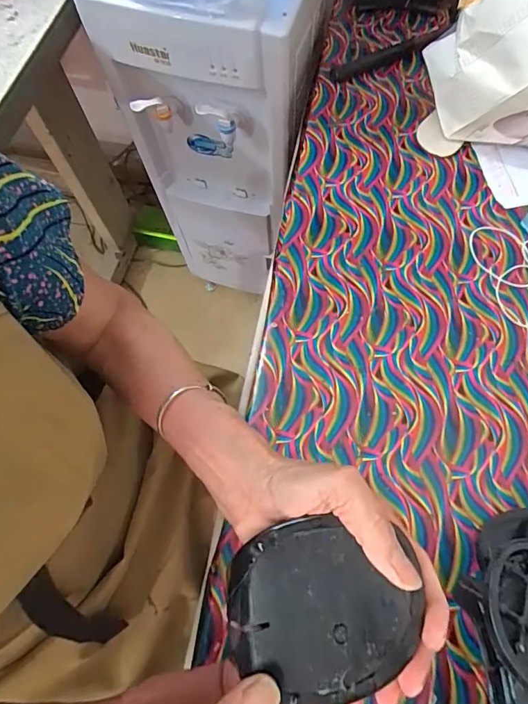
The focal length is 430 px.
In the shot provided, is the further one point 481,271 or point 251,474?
point 481,271

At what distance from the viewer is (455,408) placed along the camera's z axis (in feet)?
1.38

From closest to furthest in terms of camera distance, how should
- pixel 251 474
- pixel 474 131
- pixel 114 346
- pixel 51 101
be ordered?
pixel 251 474, pixel 114 346, pixel 474 131, pixel 51 101

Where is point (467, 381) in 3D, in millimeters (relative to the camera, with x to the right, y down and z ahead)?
(204, 27, 429)

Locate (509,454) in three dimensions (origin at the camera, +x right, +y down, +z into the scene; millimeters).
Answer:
(230, 93, 405)

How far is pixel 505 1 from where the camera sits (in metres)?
0.39

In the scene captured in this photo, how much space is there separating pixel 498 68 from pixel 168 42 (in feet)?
1.31

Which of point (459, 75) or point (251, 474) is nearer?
point (251, 474)

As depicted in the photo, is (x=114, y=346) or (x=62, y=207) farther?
(x=114, y=346)

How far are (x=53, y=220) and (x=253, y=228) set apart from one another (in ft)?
1.96

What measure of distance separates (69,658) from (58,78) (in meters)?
0.82

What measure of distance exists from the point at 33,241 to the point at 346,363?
0.29 m

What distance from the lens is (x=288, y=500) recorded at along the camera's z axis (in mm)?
275

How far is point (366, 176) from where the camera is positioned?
0.51m

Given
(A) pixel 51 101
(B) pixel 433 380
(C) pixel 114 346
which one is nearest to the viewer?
(C) pixel 114 346

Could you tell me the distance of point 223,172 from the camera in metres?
0.80

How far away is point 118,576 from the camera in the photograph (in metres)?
0.44

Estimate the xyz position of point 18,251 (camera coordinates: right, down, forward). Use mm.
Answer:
(-149, -63, 268)

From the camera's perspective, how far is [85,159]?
0.95 m

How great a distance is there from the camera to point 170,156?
788mm

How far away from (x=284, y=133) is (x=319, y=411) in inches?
19.15

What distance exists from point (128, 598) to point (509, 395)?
1.393 ft

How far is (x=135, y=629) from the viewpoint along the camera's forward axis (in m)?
0.47
